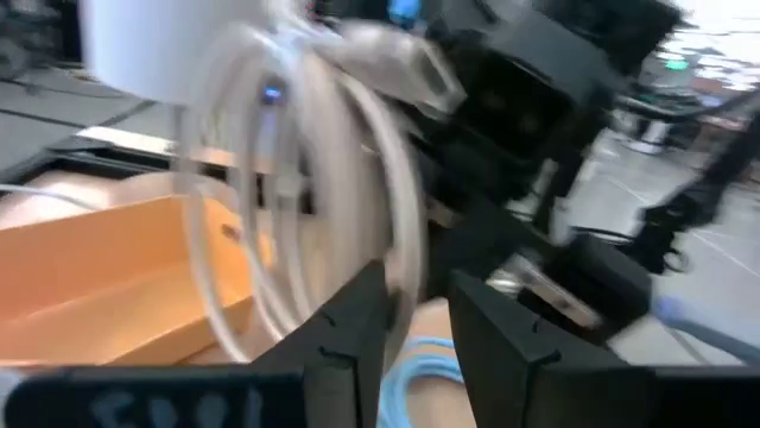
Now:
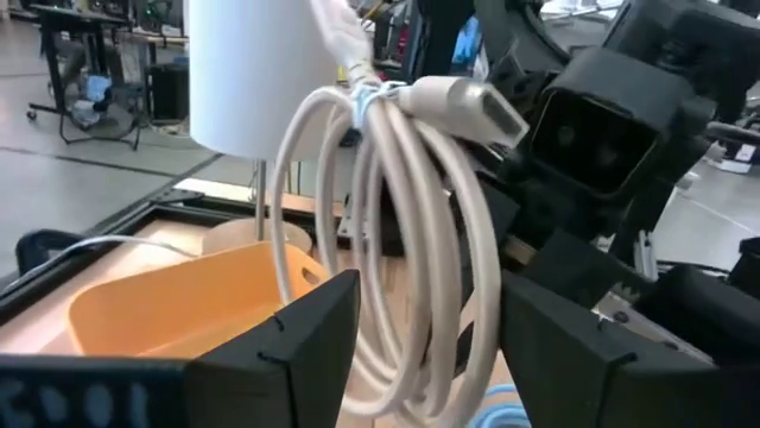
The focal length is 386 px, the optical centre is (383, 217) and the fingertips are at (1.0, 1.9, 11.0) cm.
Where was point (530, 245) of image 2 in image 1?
[449, 208]
